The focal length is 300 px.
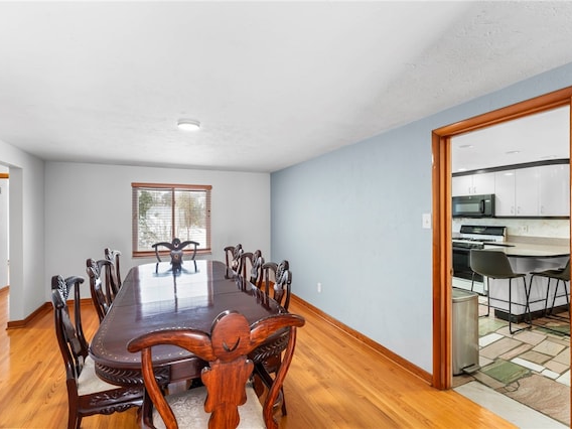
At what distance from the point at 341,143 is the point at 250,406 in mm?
2823

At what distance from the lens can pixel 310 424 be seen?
1999 millimetres

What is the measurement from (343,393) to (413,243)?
139 centimetres

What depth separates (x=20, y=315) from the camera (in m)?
3.57

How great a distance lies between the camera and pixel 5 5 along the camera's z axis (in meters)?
1.10

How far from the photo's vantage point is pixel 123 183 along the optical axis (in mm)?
4801

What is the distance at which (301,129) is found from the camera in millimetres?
2888

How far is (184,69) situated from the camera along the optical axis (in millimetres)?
1652

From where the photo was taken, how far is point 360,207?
3387mm

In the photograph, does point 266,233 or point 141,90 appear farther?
point 266,233

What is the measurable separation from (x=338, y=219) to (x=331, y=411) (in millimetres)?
2141

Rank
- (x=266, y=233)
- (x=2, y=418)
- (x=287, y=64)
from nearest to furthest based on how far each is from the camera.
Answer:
(x=287, y=64) → (x=2, y=418) → (x=266, y=233)

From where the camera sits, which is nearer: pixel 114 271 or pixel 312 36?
pixel 312 36

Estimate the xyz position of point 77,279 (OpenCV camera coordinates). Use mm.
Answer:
(-1372, 425, 1896)

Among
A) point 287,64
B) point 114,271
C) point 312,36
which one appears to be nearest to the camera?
point 312,36

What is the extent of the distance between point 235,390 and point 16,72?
2.06 m

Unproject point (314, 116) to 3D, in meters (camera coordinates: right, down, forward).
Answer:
(0.24, -0.82, 2.50)

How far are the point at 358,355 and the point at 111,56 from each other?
123 inches

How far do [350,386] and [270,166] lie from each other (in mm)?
3525

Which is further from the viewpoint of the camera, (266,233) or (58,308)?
(266,233)

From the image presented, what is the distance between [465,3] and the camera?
1170 mm

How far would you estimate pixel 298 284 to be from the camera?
15.8ft

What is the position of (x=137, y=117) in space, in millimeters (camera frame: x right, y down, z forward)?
(-1240, -809, 2426)
